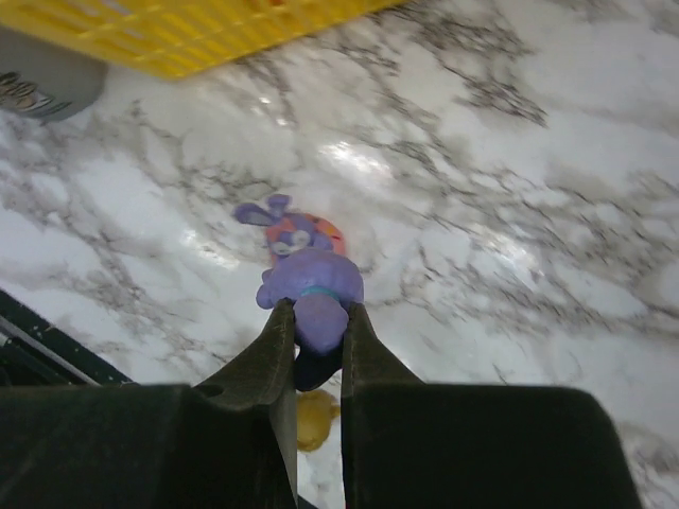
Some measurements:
The picture puts the spot at (617, 386) at a depth of 33.2cm.
Of the spot at (568, 485) and the spot at (127, 186), the one with the larger depth is the spot at (127, 186).
The camera sees the spot at (424, 24) at a depth of 32.6cm.
The spot at (74, 82) appears at a camera distance of 33.4cm.
Relative to the camera, the spot at (510, 235) sits at a depth of 33.2cm.
The camera depth at the spot at (421, 200) is 33.8cm.
Measured in 3D, the distance from the spot at (421, 200) to the spot at (74, 82) is 29.8cm.
